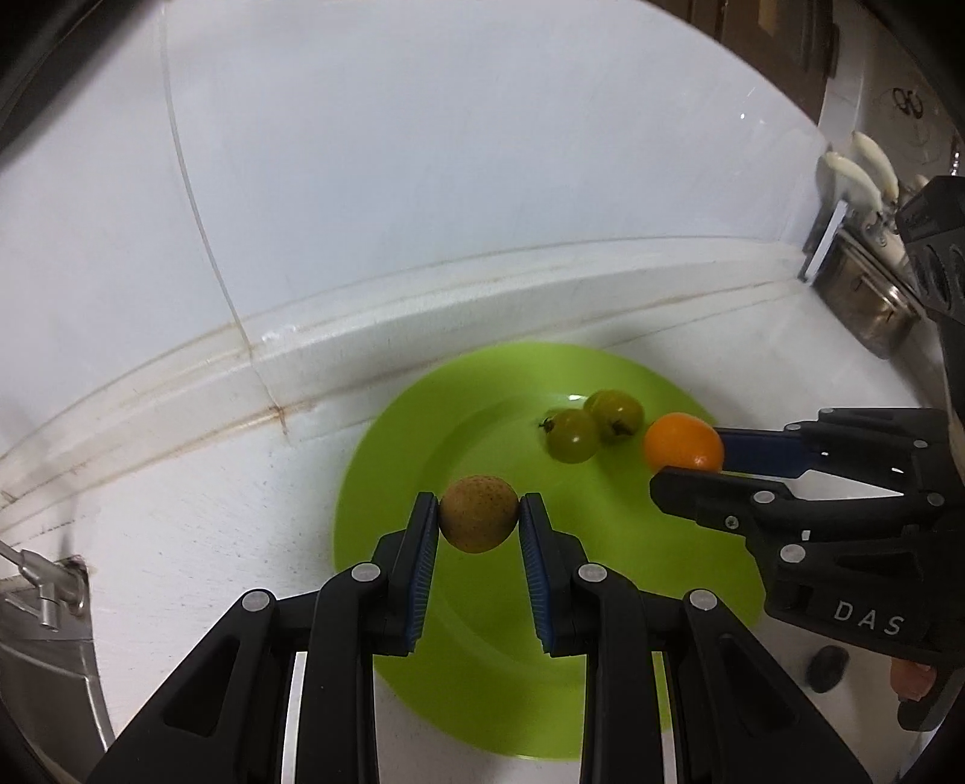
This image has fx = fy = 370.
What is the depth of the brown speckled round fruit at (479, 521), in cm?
11.2
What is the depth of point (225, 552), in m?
0.149
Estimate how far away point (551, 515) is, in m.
0.170
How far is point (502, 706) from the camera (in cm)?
10.7
